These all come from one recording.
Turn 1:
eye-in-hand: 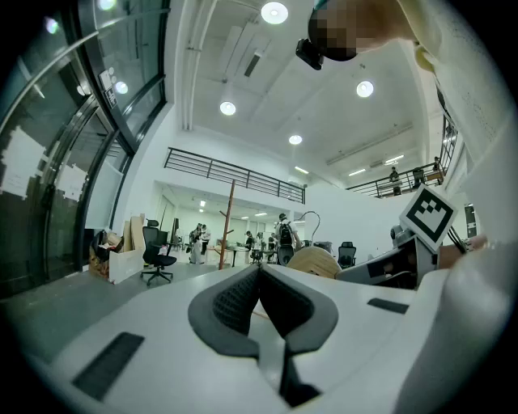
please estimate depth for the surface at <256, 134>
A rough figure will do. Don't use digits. Eighteen feet
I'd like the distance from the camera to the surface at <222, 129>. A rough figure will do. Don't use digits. Sixteen feet
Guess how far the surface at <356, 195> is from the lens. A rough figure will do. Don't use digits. Thirteen feet
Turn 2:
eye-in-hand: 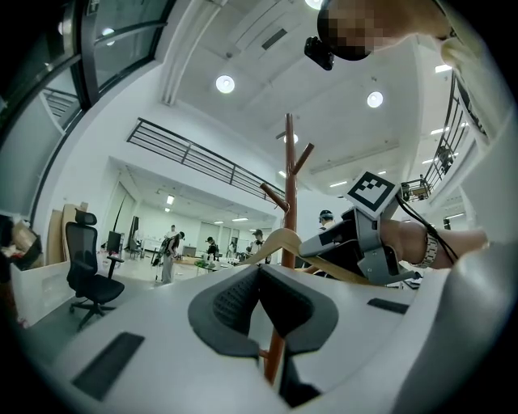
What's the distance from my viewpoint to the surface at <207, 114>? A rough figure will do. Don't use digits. Twelve feet
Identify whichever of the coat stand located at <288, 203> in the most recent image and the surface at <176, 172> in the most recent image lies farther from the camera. The surface at <176, 172> in the most recent image
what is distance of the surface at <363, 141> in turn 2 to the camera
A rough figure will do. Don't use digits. Sixteen feet
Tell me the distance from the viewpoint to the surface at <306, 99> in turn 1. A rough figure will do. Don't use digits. Twelve feet
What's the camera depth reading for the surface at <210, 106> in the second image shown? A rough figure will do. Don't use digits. Twelve feet
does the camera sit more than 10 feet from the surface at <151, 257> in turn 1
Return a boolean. False
